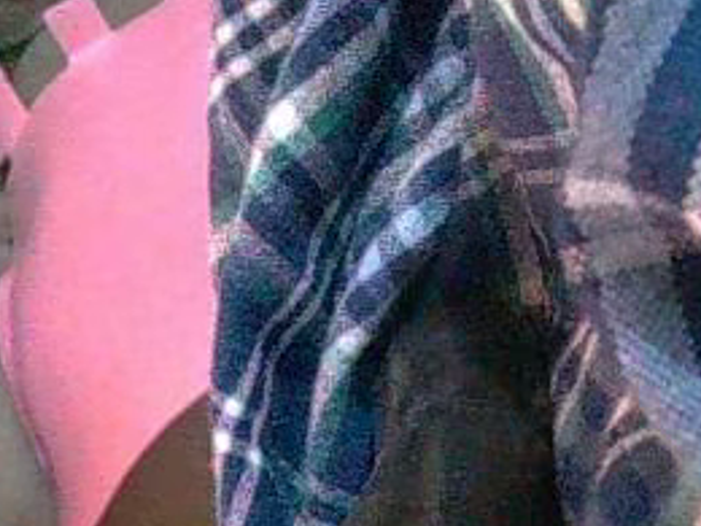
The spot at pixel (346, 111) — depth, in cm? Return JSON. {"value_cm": 10.2}
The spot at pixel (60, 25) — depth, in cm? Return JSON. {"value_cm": 81.6}
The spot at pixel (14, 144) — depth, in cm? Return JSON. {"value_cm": 82.0}
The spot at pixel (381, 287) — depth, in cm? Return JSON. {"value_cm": 9.9}
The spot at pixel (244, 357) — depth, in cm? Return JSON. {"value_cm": 11.0}
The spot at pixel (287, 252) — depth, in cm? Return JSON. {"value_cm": 10.6}
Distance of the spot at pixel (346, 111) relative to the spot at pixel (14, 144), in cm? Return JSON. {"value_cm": 76.0}
